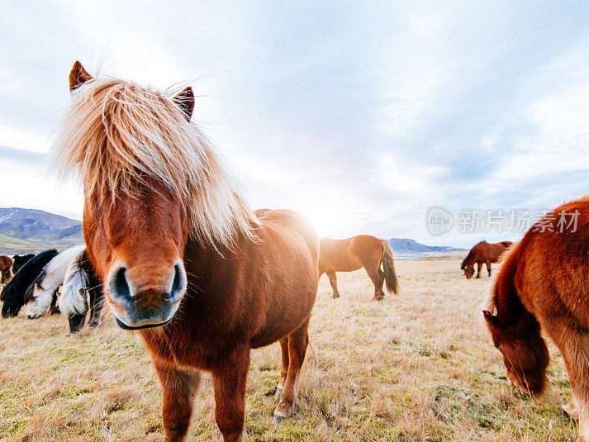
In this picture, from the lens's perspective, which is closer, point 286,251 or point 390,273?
point 286,251

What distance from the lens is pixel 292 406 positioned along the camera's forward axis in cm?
286

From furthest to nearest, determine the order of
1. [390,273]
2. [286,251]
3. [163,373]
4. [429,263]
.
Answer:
[429,263] → [390,273] → [286,251] → [163,373]

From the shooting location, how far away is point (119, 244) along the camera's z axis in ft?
3.32

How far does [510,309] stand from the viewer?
322 cm

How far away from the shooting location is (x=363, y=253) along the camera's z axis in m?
9.91

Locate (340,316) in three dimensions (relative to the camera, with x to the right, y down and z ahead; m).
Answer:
(1.16, 2.46, 6.70)

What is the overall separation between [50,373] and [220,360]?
3853mm

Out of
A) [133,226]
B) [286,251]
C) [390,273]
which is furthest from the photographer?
[390,273]

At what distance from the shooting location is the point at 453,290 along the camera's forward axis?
1111cm

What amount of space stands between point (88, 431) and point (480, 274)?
23.2 m

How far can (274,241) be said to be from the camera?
234 cm

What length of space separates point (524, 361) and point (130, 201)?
170 inches

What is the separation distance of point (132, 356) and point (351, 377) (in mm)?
3614

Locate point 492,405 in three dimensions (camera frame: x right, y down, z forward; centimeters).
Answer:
(222, 208, 302)

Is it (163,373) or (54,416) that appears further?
(54,416)

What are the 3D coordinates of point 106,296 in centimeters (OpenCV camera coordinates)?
(-84, 33, 109)

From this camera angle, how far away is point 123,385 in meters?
3.25

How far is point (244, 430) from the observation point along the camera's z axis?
2582mm

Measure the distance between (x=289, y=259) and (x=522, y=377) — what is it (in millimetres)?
3179

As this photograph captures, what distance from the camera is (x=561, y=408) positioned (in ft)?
9.86

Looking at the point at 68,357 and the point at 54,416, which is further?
the point at 68,357

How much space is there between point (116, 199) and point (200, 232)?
489 mm
